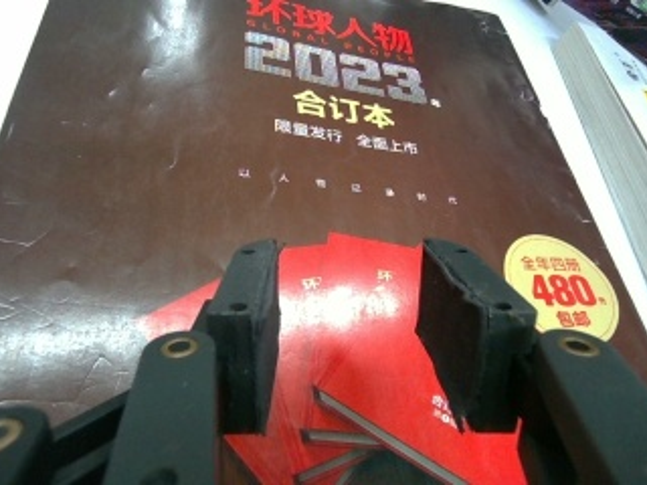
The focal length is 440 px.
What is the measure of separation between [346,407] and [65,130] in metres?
0.113

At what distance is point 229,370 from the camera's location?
70 mm

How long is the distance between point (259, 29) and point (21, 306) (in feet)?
0.452

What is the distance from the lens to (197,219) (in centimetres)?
12.7

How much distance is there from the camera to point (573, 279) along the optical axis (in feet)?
0.527

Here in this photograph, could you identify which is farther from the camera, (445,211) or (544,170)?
(544,170)

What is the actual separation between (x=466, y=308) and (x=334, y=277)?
59 millimetres

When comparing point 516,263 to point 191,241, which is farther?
point 516,263

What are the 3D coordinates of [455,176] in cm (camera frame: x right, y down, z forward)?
(5.1, -2.6, 17.1)

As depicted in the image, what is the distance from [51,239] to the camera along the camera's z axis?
0.361ft

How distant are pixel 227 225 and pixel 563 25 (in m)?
0.277

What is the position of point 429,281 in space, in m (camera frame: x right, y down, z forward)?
(0.023, 0.008, 0.094)

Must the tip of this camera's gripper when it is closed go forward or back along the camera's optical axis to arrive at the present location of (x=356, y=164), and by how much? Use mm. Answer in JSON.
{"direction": "forward", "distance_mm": 45}

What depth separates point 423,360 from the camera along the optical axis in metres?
0.127

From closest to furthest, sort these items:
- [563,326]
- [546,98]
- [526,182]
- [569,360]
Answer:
[569,360]
[563,326]
[526,182]
[546,98]

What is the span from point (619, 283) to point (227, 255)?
0.475ft

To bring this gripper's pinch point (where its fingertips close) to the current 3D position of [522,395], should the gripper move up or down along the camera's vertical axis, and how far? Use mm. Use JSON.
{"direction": "down", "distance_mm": 17}

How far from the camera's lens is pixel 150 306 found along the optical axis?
0.110m

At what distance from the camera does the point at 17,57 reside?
0.471 ft

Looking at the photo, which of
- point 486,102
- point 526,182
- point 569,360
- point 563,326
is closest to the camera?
point 569,360

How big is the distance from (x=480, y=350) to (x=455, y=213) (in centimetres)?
9.6

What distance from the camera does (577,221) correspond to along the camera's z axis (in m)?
0.178

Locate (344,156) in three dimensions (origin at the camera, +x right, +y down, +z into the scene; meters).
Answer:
(0.008, -0.031, 0.158)

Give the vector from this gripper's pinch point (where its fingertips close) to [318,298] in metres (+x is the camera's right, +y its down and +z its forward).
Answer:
(-0.009, 0.009, 0.013)

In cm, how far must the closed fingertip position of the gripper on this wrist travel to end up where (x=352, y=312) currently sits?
1.9

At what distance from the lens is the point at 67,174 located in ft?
0.396

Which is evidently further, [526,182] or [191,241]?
[526,182]
